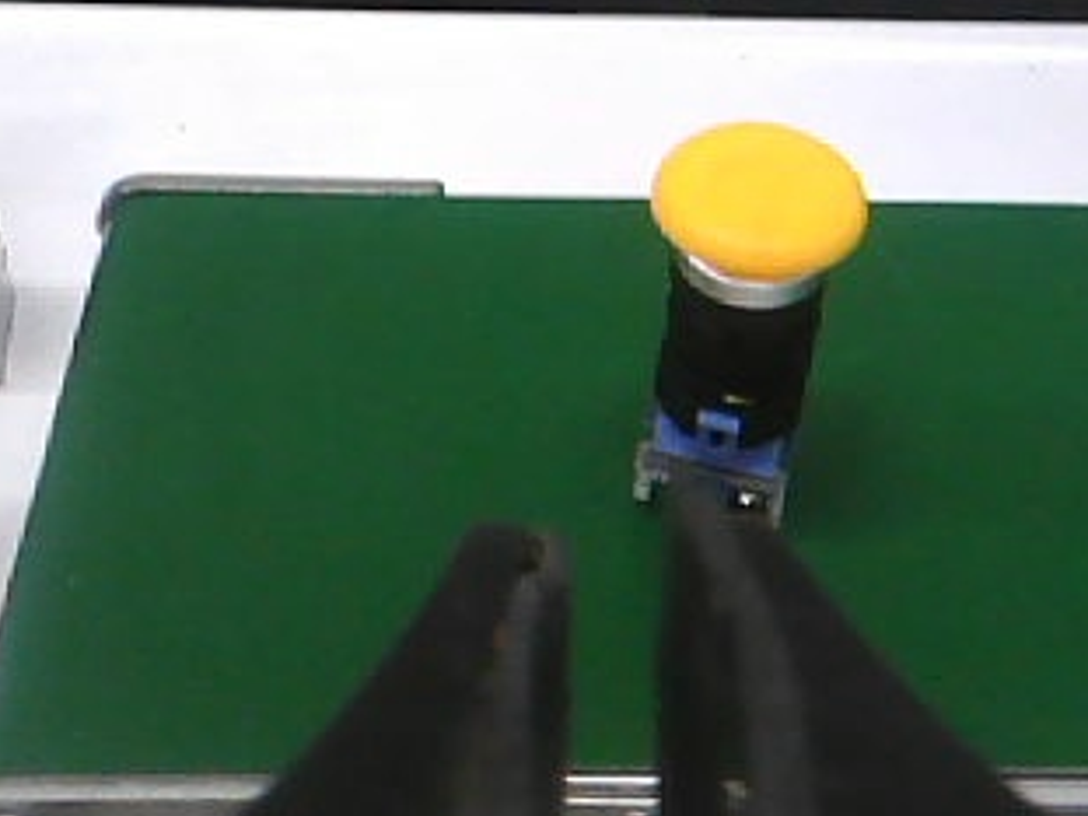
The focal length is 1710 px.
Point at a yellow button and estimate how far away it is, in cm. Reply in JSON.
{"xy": [764, 204], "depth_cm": 29.1}
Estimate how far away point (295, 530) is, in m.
0.334
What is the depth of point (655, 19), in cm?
58.5
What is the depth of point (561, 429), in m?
0.356
